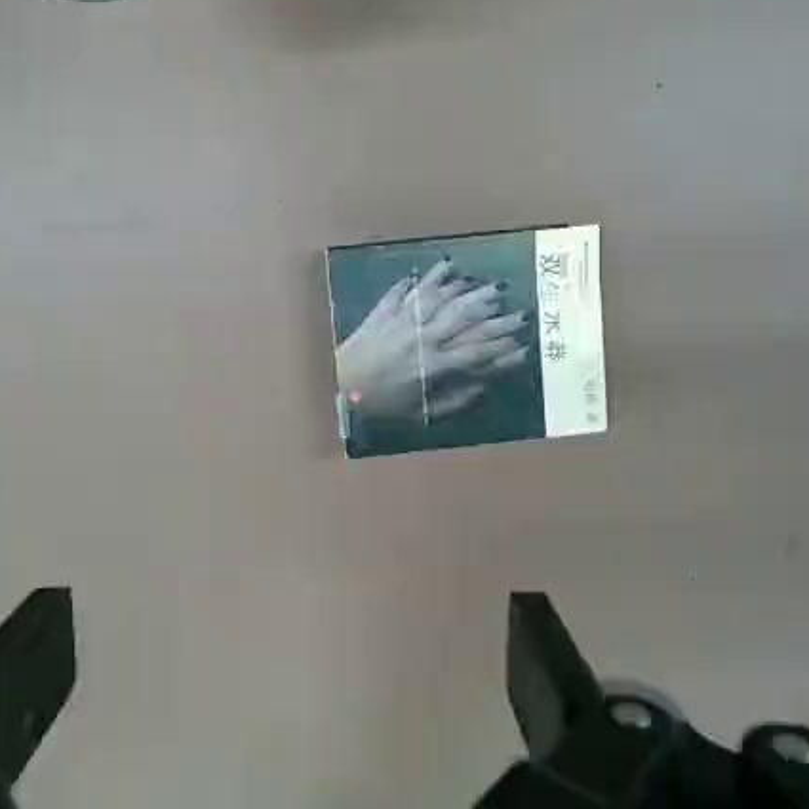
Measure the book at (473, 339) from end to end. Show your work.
Real size ≈ 20.9 cm
Opposite edges: (336, 352), (601, 328)
Size in pixels = √((601 - 336)² + (352 - 328)²) = 266 px
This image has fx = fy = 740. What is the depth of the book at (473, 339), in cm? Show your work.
Depth = focal length · real size / size in pixels = 740 · 20.9 / 266 = 58.1 cm
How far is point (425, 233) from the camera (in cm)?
58.3
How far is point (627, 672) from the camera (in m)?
0.645
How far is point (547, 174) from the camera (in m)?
0.571
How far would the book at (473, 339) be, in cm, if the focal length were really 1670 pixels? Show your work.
Depth = focal length · real size / size in pixels = 1670 · 20.9 / 266 = 131.2 cm
